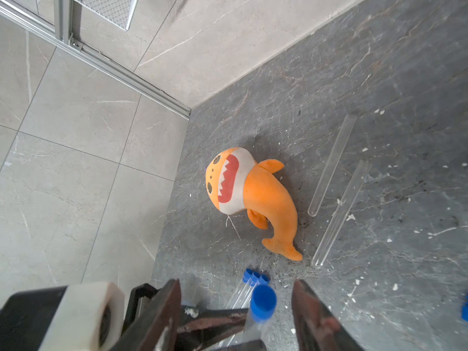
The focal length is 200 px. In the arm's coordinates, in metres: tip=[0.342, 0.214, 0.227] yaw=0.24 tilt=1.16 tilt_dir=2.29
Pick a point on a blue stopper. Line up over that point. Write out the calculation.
Blue stopper: at (264, 300)
Going straight down, the gripper lands at: (373, 289)
Error right in the image ≈ -0.012 m
Error up in the image ≈ -0.006 m
Image right, in the arm's axes = (cos(yaw), sin(yaw)) = (cos(0.24), sin(0.24)) = (0.971, 0.238)
Image up, in the arm's axes = (-sin(yaw), cos(yaw)) = (-0.238, 0.971)
Move = error right · image right + error up · image up = -0.012 · (0.971, 0.238) + (-0.006) · (-0.238, 0.971) = (-0.010, -0.009) m
Target = tip + move = (0.342, 0.214) + (-0.010, -0.009) = (0.332, 0.205) m
Distance to move = √((-0.010)² + (-0.009)²) = 0.013 m
Lined up already (within 0.02 m)? 0.013 < 0.02, so yes
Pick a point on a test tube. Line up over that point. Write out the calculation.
Test tube: at (364, 166)
Going straight down, the gripper lands at: (373, 289)
Error right in the image ≈ 0.029 m, after correcting for the viewing angle (in raw pixels, the point is left of the landing spot)
Error up in the image ≈ 0.136 m
Image right, in the arm's axes = (cos(yaw), sin(yaw)) = (cos(0.24), sin(0.24)) = (0.971, 0.238)
Image up, in the arm's axes = (-sin(yaw), cos(yaw)) = (-0.238, 0.971)
Move = error right · image right + error up · image up = 0.029 · (0.971, 0.238) + 0.136 · (-0.238, 0.971) = (-0.004, 0.139) m
Target = tip + move = (0.342, 0.214) + (-0.004, 0.139) = (0.338, 0.353) m
Distance to move = √((-0.004)² + 0.139²) = 0.139 m
Lined up already (within 0.02 m)? 0.139 ≥ 0.02, so no
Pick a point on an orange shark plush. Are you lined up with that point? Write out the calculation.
Orange shark plush: at (241, 183)
Going straight down, the gripper lands at: (373, 289)
Error right in the image ≈ -0.135 m
Error up in the image ≈ 0.143 m
Image right, in the arm's axes = (cos(yaw), sin(yaw)) = (cos(0.24), sin(0.24)) = (0.971, 0.238)
Image up, in the arm's axes = (-sin(yaw), cos(yaw)) = (-0.238, 0.971)
Move = error right · image right + error up · image up = -0.135 · (0.971, 0.238) + 0.143 · (-0.238, 0.971) = (-0.165, 0.107) m
Target = tip + move = (0.342, 0.214) + (-0.165, 0.107) = (0.177, 0.321) m
Distance to move = √((-0.165)² + 0.107²) = 0.197 m
Lined up (within 0.02 m)? 0.197 ≥ 0.02, so no
